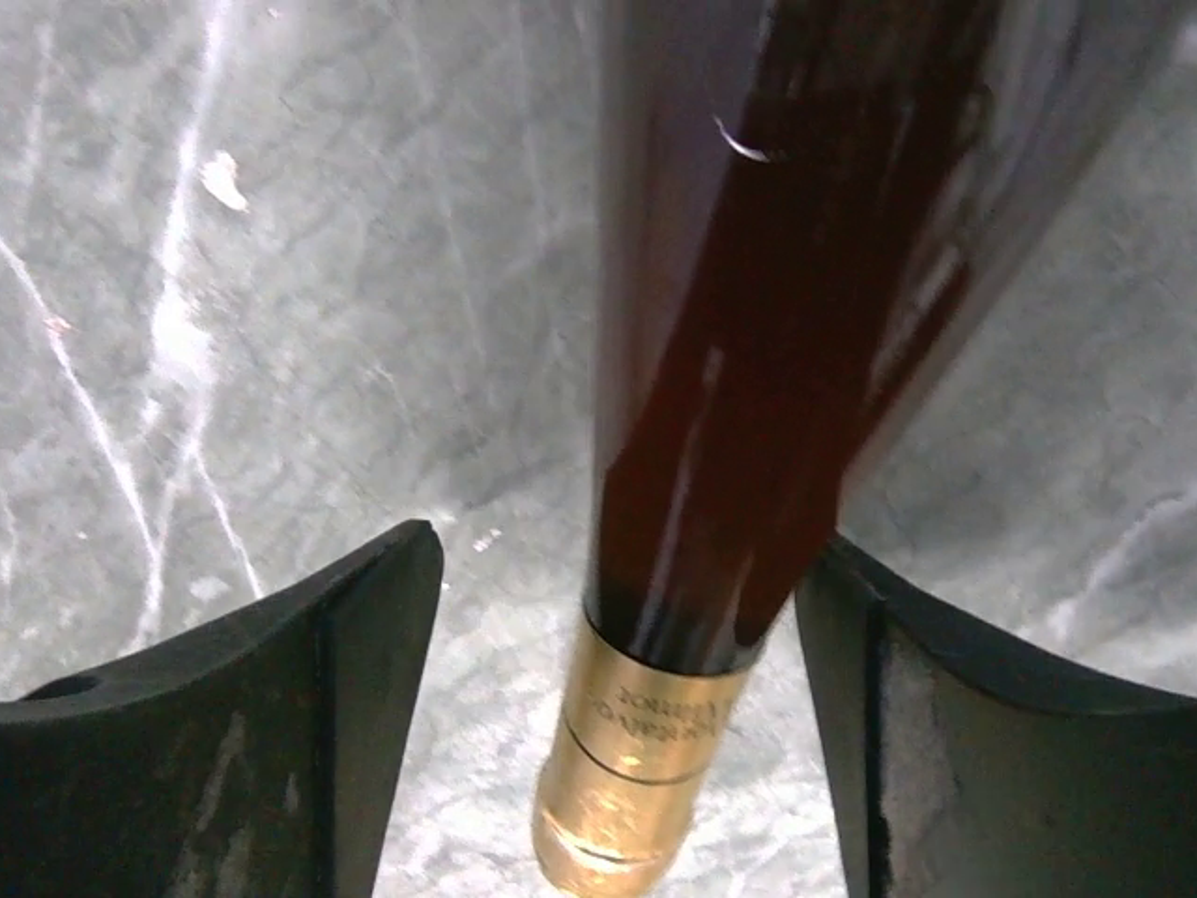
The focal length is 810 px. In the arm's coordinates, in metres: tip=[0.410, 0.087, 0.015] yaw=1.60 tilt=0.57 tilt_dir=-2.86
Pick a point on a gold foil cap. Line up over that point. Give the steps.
Gold foil cap: pixel (640, 728)
Where the gripper would land: (615, 547)
Gap right in the picture ≈ 0.011 m
Gap up in the picture ≈ -0.015 m
Picture right, in the arm's axes = (cos(yaw), sin(yaw)) = (cos(1.60), sin(1.60)) = (-0.029, 1.000)
Picture up, in the arm's axes = (-sin(yaw), cos(yaw)) = (-1.000, -0.029)
Move = gap right × picture right + gap up × picture up = 0.011 × (-0.029, 1.000) + (-0.015) × (-1.000, -0.029) = (0.015, 0.011) m
Goal = tip + move = (0.410, 0.087) + (0.015, 0.011) = (0.425, 0.098) m
Distance to move = √(0.015² + 0.011²) = 0.019 m
Lined up to begin with (within 0.02 m)? 0.019 < 0.02, so yes
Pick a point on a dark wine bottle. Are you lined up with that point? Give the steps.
Dark wine bottle: pixel (855, 139)
Where the gripper would land: (615, 547)
Gap right in the picture ≈ 0.037 m
Gap up in the picture ≈ 0.070 m
Picture right, in the arm's axes = (cos(yaw), sin(yaw)) = (cos(1.60), sin(1.60)) = (-0.029, 1.000)
Picture up, in the arm's axes = (-sin(yaw), cos(yaw)) = (-1.000, -0.029)
Move = gap right × picture right + gap up × picture up = 0.037 × (-0.029, 1.000) + 0.070 × (-1.000, -0.029) = (-0.071, 0.035) m
Goal = tip + move = (0.410, 0.087) + (-0.071, 0.035) = (0.339, 0.122) m
Distance to move = √((-0.071)² + 0.035²) = 0.079 m
Lined up (within 0.02 m)? 0.079 ≥ 0.02, so no
